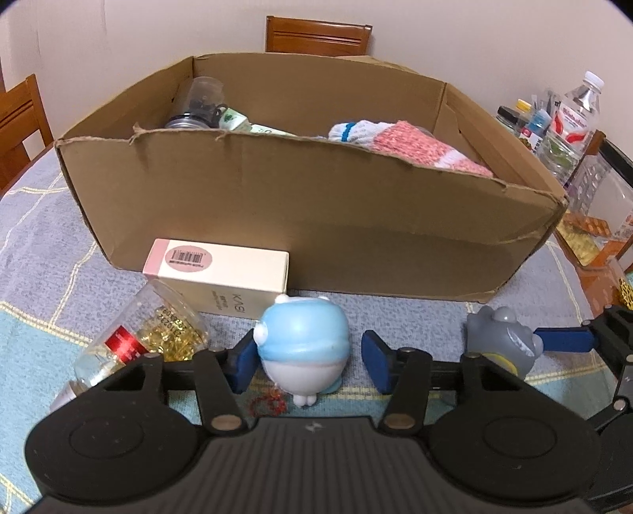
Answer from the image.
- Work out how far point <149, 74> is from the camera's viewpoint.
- 175 mm
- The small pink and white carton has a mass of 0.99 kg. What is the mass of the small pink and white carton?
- The small pink and white carton has a mass of 0.99 kg.
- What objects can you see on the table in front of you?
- Open cardboard box, small carton, toy figures, clear containers, plastic bottle
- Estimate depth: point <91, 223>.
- 146 mm
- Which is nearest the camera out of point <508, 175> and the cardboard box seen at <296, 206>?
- the cardboard box seen at <296, 206>
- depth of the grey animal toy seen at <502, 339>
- 136 mm
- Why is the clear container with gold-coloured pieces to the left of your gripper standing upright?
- It isn't standing upright; that container is lying on its side.
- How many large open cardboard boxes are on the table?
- One
